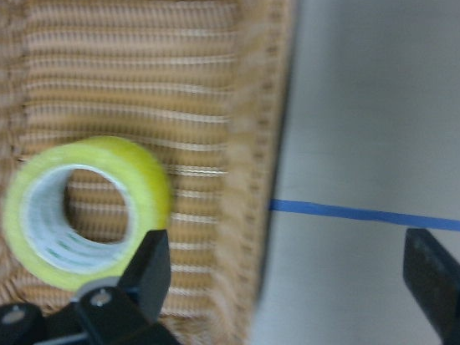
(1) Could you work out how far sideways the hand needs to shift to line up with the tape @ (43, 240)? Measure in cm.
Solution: 16.8 cm left
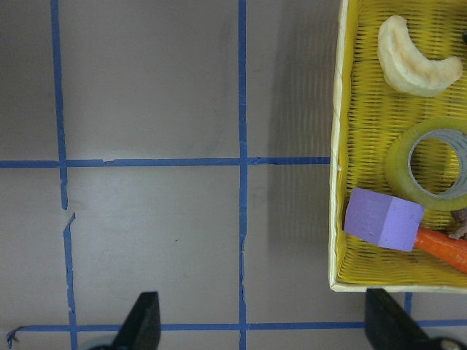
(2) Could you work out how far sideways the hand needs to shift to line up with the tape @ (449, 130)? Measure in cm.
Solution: 24.0 cm right
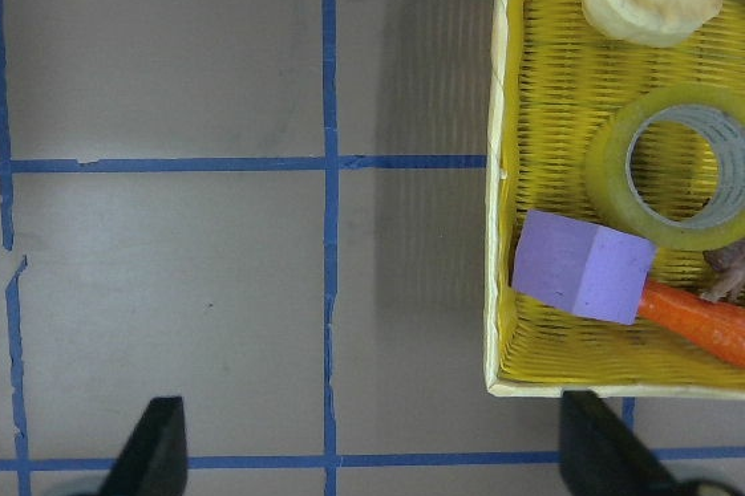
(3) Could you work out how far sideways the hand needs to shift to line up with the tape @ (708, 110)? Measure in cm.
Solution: 24.1 cm right
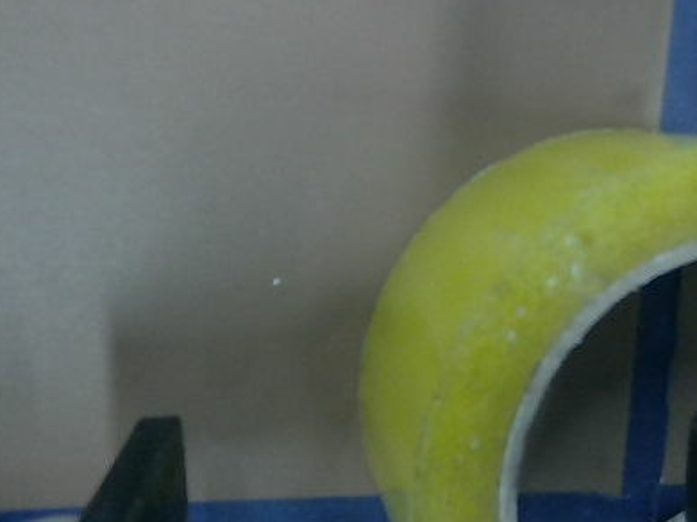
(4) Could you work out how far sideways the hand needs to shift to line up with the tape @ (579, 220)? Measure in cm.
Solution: 2.0 cm right
